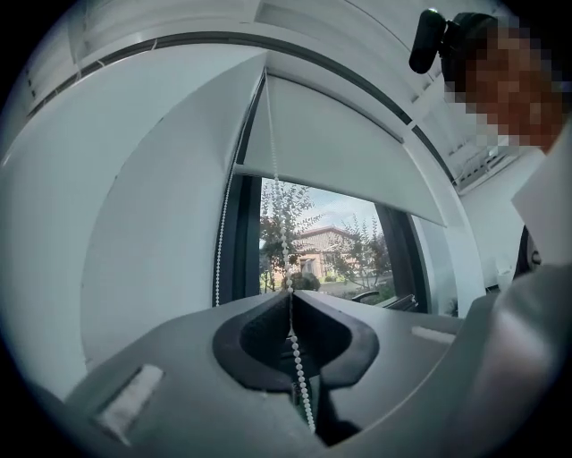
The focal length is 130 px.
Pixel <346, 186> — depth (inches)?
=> 13.4 inches
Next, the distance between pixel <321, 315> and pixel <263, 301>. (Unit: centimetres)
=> 3.9 centimetres
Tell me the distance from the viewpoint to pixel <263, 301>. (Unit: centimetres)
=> 8.4 centimetres
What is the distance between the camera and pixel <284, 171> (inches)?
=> 11.4 inches
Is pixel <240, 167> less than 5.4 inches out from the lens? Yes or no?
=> no
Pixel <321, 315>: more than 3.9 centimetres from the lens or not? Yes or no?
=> yes
